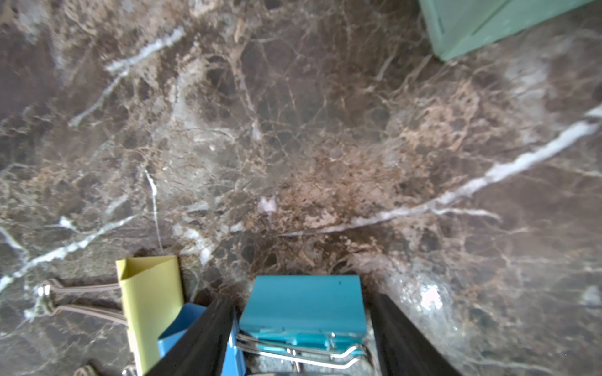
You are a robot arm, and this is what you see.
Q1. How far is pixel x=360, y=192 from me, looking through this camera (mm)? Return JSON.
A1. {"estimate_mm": 95}

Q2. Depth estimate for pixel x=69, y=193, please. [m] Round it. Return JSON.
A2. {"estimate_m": 0.12}

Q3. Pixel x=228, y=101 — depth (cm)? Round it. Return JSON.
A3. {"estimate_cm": 10}

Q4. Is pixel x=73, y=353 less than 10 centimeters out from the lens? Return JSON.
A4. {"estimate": false}

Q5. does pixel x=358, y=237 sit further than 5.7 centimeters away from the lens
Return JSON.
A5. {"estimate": true}

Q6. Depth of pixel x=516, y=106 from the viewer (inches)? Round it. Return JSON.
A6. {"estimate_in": 3}

